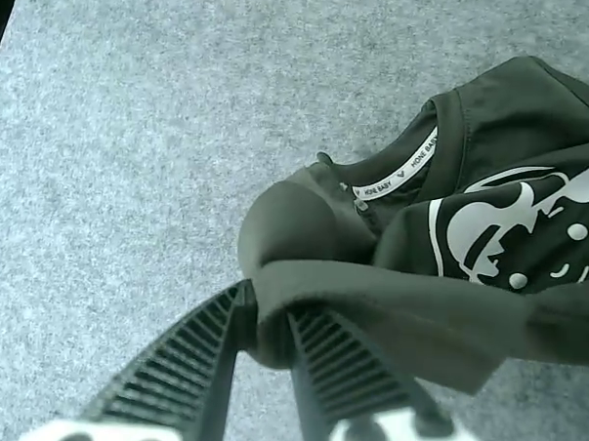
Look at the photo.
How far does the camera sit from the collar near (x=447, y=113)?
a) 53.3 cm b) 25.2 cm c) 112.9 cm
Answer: b)
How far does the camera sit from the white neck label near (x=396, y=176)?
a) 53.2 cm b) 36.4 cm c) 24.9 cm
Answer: c)
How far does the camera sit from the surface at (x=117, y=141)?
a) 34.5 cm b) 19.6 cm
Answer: a)
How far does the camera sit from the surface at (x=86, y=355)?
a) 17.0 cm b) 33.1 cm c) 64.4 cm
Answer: b)
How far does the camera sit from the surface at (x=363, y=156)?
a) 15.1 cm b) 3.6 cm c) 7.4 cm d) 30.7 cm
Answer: d)
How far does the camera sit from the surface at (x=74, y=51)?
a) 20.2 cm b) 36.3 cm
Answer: b)
